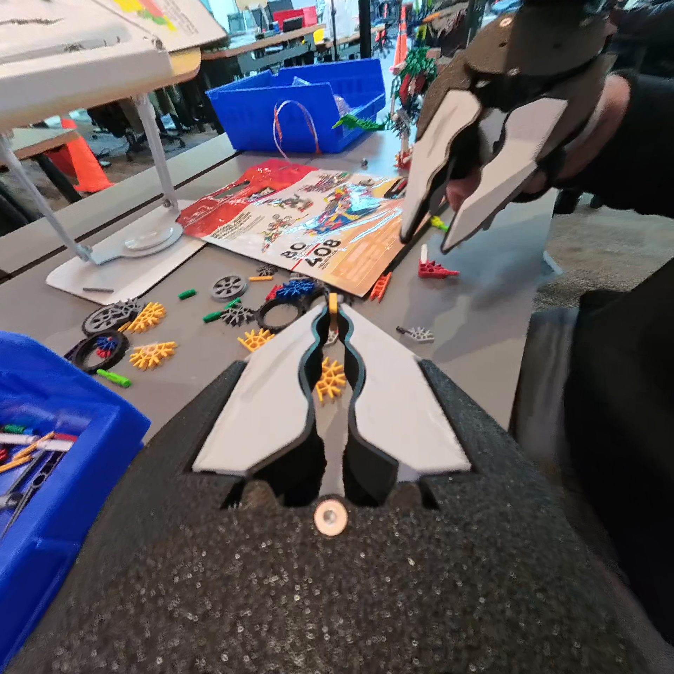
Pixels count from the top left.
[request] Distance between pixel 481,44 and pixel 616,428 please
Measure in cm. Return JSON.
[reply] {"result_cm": 26.6}
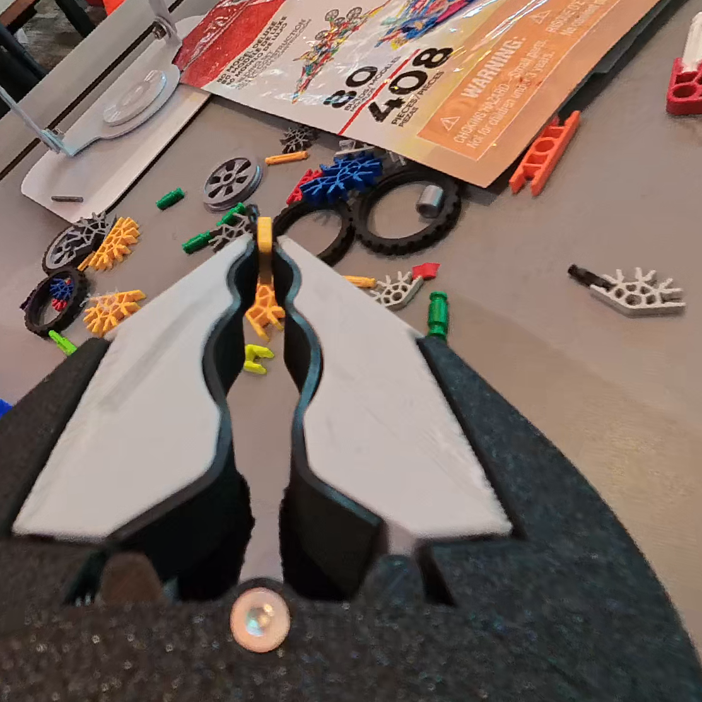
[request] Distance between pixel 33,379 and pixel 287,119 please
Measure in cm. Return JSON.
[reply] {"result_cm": 20.0}
